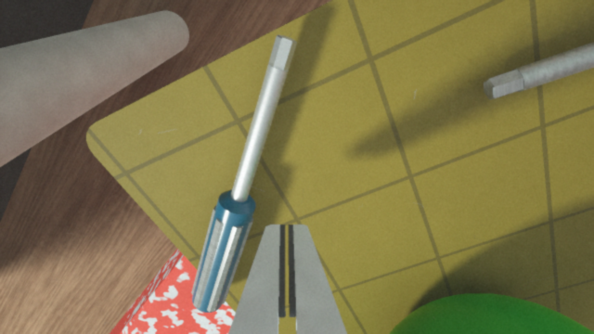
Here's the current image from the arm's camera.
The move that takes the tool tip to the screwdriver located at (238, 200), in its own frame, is 2.0 cm left, 0.5 cm up and 1.3 cm forward.
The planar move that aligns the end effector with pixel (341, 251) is 2.8 cm right and 3.9 cm down.
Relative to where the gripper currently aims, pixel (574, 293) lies 16.9 cm right and 7.5 cm down.
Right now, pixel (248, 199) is 2.3 cm from the gripper tips.
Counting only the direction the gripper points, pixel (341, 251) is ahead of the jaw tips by 2.4 cm.
